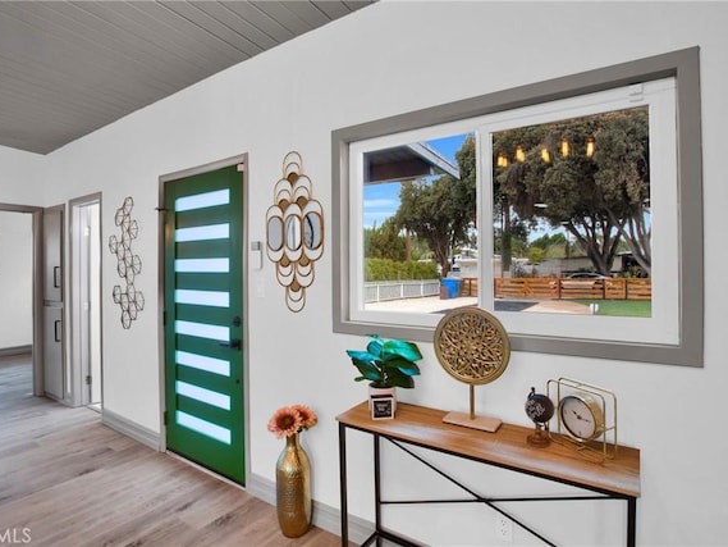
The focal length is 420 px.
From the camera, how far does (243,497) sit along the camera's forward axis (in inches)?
101

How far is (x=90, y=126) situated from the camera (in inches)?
145

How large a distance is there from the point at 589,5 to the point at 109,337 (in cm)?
408

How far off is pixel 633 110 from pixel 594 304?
735 millimetres

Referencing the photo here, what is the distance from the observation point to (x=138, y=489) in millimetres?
2633

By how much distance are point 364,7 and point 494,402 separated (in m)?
1.97

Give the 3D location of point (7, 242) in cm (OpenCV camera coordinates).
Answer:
(-567, -49, 653)

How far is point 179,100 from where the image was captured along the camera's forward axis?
9.85 feet

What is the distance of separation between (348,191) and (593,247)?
46.5 inches

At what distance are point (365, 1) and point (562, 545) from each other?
8.28ft

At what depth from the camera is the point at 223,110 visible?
2.72 meters

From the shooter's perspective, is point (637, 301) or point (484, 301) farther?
point (484, 301)

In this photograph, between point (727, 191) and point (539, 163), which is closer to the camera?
point (727, 191)

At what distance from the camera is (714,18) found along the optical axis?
52.7 inches

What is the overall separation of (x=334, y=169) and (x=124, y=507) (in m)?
2.31

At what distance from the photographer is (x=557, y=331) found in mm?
1682

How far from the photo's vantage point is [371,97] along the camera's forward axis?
206cm

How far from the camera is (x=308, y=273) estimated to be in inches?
90.8

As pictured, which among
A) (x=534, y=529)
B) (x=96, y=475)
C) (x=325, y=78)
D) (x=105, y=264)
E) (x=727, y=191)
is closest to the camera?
(x=727, y=191)

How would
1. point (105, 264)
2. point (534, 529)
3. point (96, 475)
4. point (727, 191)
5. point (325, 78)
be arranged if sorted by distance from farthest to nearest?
point (105, 264) > point (96, 475) > point (325, 78) > point (534, 529) > point (727, 191)

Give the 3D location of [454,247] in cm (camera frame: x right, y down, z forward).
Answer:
(43, -12, 197)

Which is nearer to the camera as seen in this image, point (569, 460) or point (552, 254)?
point (569, 460)

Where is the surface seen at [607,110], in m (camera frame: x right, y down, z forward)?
(0.92, -0.61, 1.58)
